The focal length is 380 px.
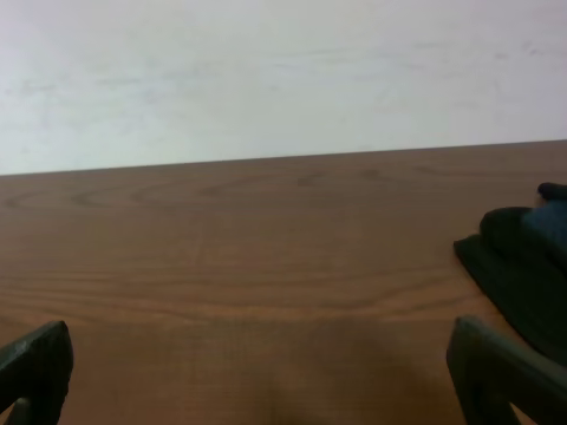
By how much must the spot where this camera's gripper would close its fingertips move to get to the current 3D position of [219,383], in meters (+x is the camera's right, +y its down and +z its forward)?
(-0.039, 0.088, 0.177)

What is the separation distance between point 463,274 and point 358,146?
0.919 ft

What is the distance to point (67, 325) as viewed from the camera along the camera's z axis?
327 mm

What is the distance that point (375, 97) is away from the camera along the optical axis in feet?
1.78

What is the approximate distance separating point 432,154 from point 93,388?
1.653 feet

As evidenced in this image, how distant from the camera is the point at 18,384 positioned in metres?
0.07

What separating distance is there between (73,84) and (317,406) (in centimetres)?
54.2

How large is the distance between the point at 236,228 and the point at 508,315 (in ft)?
0.88

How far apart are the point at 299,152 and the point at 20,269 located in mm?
396

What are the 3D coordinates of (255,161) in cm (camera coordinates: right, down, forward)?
(-4.4, -7.9, 59.0)

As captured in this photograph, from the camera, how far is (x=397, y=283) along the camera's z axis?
34.7 cm

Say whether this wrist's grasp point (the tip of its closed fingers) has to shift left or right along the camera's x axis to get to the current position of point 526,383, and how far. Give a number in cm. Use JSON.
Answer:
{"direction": "right", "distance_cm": 5.0}

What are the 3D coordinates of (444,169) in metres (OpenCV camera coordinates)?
(0.212, -0.057, 0.522)

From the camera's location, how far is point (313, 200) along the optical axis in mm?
477

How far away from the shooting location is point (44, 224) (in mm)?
474

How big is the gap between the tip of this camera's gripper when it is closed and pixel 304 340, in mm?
217

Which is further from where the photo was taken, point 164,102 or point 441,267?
point 164,102

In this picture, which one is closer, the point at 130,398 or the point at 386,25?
the point at 130,398

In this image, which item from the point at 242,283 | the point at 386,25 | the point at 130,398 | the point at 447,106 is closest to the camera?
the point at 130,398

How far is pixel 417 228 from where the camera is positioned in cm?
41.6

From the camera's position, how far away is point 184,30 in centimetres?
50.2

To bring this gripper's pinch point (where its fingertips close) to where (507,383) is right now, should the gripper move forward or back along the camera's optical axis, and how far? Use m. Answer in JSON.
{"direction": "back", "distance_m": 0.020}

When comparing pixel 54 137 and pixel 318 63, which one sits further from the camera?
pixel 54 137

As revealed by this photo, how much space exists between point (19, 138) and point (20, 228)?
0.660 feet

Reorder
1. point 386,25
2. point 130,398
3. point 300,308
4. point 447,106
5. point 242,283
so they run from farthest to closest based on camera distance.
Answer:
point 447,106, point 386,25, point 242,283, point 300,308, point 130,398

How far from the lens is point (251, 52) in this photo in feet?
1.69

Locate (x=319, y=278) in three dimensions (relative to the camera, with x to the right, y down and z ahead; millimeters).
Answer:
(33, 61, 360)
